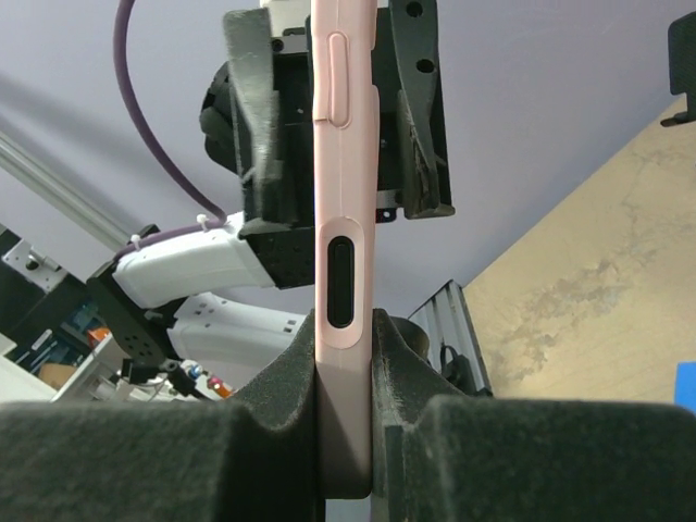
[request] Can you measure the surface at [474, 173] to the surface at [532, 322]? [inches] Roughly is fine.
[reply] 10 in
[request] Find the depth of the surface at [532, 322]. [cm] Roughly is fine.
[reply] 52 cm
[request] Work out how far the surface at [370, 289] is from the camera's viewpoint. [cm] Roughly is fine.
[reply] 10 cm
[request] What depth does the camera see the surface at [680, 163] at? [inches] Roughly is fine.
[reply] 19 in
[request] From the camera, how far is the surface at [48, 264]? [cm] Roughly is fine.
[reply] 107 cm
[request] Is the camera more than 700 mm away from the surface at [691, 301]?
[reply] no
